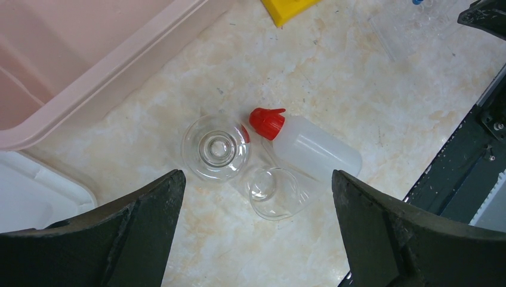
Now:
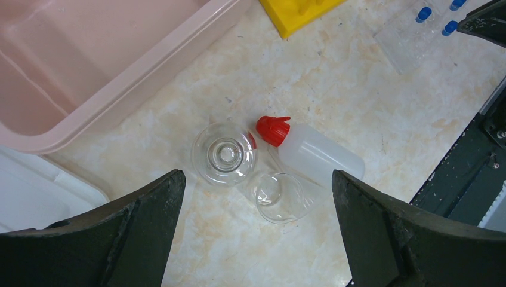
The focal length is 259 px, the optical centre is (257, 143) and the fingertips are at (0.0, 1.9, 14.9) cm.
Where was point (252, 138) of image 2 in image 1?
[245, 131]
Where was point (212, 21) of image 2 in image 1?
[201, 4]
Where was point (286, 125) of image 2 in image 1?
[281, 117]
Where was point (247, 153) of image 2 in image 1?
[240, 147]
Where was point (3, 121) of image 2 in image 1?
out of view
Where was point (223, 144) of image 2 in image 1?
[214, 137]
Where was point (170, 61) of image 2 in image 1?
[157, 49]
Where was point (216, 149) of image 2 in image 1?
[208, 143]
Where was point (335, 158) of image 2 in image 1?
[331, 151]
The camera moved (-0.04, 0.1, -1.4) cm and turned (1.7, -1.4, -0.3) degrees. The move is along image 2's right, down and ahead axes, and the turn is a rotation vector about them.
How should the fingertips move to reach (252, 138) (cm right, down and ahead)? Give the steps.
In image 1: (245, 131)
Lens distortion: small
With the camera's turn undone = (245, 131) rotated by (-1.7, 1.4, 0.3) degrees = (251, 139)
Shift in x = 251 - 252 = -1 px, too small to triangulate
Estimated depth ≈ 32.9 cm
Right of the camera = (x - centre x) · depth / focal length = (252 - 257) · 32.9 / 259 = -0.6 cm
Down from the camera = (y - centre y) · depth / focal length = (138 - 143) · 32.9 / 259 = -0.6 cm
Offset = (right, down, depth) - fingertips = (-0.6, -0.6, 32.9) - (0.0, 1.9, 14.9) = (-0.6, -2.5, 18.0) cm
Between the fingers? no
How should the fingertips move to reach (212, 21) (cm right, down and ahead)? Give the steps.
In image 1: (201, 4)
Lens distortion: small
With the camera's turn undone = (201, 4) rotated by (-1.7, 1.4, 0.3) degrees = (209, 14)
Shift in y = 14 - 21 = -7 px, too small to triangulate
Estimated depth ≈ 21.4 cm
Right of the camera = (x - centre x) · depth / focal length = (212 - 257) · 21.4 / 259 = -3.7 cm
Down from the camera = (y - centre y) · depth / focal length = (21 - 143) · 21.4 / 259 = -10.1 cm
Offset = (right, down, depth) - fingertips = (-3.7, -10.1, 21.4) - (0.0, 1.9, 14.9) = (-3.7, -12.0, 6.5) cm
Between the fingers? no
